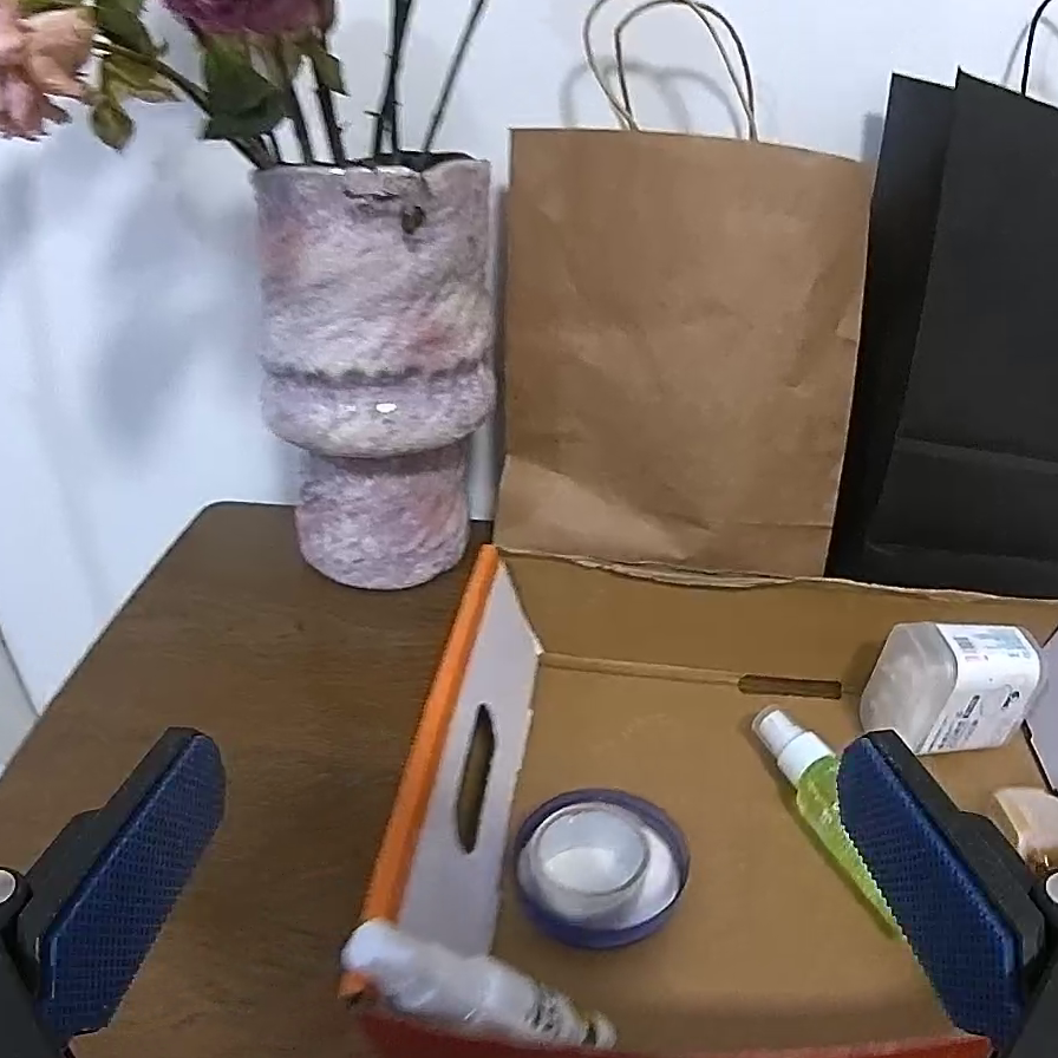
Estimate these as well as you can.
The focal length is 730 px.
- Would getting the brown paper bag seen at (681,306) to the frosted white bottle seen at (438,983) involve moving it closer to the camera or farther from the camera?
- closer
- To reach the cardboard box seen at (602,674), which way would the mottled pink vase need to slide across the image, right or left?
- right
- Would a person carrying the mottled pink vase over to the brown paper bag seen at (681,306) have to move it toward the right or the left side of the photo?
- right
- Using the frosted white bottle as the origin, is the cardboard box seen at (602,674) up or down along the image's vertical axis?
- up
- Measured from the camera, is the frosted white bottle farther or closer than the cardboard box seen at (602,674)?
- closer
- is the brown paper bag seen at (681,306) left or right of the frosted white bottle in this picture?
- right
